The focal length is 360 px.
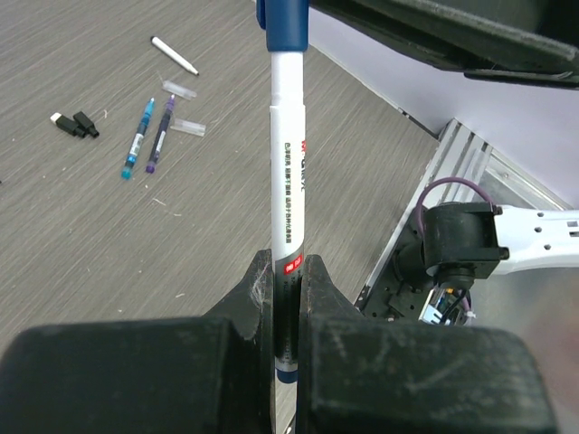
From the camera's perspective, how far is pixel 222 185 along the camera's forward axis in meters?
0.452

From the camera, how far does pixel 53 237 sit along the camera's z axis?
0.372 metres

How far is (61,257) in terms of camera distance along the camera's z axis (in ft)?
1.206

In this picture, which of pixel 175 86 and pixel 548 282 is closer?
pixel 175 86

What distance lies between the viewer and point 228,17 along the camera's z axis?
0.562 m

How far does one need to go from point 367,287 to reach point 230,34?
43.4 cm

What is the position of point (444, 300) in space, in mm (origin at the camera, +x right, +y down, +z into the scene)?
(218, 115, 496)

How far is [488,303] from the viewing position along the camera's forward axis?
508 mm

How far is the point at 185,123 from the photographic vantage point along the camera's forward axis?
46.6 cm

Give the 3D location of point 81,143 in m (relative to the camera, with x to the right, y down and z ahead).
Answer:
(-0.247, -0.090, 0.418)

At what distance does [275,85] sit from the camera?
0.095 meters

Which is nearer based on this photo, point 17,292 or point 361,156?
point 17,292

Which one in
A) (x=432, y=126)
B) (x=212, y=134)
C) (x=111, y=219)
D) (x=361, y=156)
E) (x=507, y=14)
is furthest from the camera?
(x=432, y=126)

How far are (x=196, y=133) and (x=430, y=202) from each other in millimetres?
359

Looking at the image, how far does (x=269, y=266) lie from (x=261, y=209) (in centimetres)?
34.3

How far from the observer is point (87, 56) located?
0.462 meters

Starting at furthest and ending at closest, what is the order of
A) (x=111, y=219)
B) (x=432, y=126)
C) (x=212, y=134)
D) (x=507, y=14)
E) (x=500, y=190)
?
1. (x=432, y=126)
2. (x=500, y=190)
3. (x=212, y=134)
4. (x=111, y=219)
5. (x=507, y=14)

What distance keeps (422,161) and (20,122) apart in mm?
554

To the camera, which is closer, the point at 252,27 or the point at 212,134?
the point at 212,134

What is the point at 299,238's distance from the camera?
10.9 cm

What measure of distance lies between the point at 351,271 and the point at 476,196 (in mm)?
279

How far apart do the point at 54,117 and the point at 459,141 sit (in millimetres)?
609

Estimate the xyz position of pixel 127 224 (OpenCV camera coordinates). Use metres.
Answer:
(-0.184, 0.007, 0.399)
